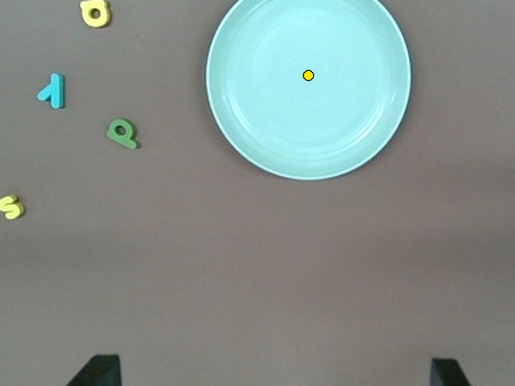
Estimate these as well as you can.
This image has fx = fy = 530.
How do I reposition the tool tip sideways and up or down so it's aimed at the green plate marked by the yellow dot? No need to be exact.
Right 1 cm, up 12 cm
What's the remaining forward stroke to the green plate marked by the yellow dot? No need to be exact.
38 cm
